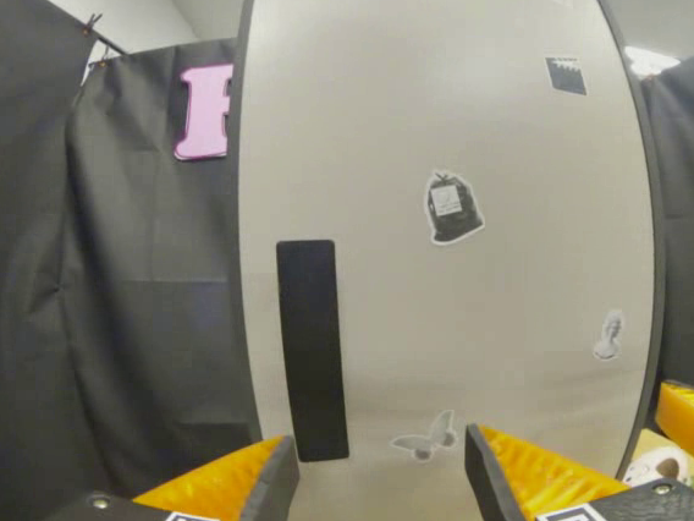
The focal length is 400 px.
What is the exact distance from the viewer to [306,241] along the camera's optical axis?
11.04 inches

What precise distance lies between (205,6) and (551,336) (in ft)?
9.316

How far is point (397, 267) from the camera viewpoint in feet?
0.938

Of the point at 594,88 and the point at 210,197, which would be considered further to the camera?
the point at 210,197

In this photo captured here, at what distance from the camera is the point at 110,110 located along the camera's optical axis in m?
0.914

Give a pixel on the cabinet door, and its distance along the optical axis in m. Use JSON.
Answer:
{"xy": [442, 152], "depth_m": 0.287}

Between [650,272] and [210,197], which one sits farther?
[210,197]

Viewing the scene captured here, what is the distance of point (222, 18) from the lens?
84.43 inches

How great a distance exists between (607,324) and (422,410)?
0.637 ft

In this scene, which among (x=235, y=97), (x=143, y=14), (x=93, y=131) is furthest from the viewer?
(x=143, y=14)

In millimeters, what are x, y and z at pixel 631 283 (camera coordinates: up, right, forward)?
(-31, 271, 304)

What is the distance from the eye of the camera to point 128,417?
2.744 feet

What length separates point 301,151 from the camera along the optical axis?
27.9 centimetres

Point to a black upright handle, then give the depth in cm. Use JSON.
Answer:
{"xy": [310, 349], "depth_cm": 28.3}

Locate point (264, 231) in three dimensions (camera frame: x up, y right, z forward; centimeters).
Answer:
(2.3, -6.0, 27.9)

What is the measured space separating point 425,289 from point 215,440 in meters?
0.873

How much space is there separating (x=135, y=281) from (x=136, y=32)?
162.1 cm

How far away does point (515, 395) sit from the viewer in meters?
0.298

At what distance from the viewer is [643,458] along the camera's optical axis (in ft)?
1.739
